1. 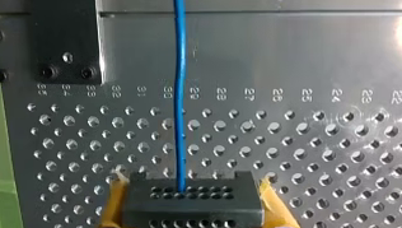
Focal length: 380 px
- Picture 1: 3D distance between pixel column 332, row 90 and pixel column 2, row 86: 24.9 cm.
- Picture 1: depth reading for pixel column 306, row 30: 26.6 cm.
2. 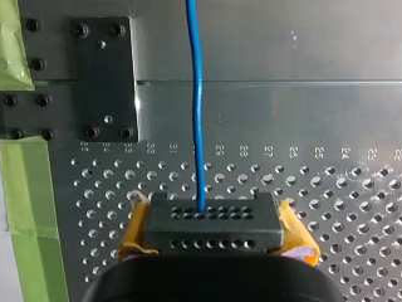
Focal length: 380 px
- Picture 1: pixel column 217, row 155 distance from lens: 29.6 cm.
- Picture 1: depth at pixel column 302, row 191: 29.6 cm.
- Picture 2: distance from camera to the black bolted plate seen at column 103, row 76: 30.9 cm.
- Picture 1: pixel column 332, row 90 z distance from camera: 27.4 cm.
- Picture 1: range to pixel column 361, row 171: 28.7 cm.
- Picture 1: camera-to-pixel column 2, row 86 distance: 29.9 cm.
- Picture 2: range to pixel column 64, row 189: 34.8 cm.
